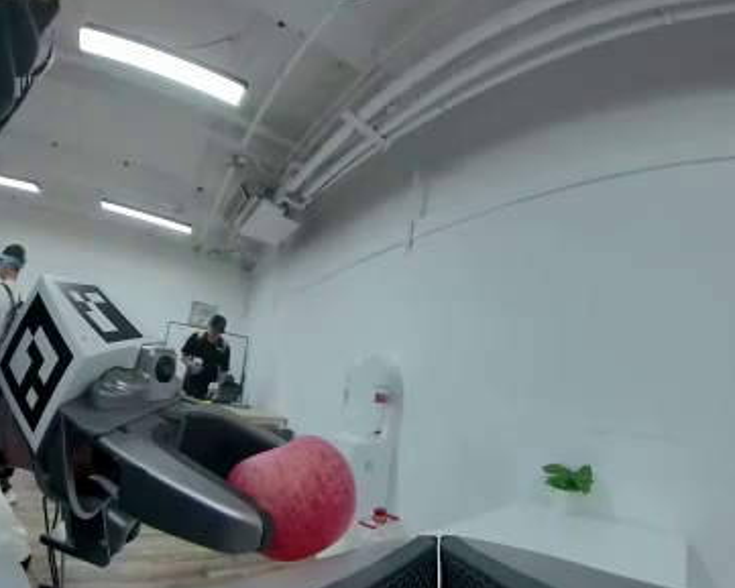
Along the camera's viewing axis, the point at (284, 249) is 4.76m out.
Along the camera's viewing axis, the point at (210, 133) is 3.20m out.
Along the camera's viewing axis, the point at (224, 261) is 5.80m out.
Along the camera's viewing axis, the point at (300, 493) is 0.14m out.
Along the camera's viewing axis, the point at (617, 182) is 1.09m out.
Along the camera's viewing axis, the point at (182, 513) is 0.12m out.
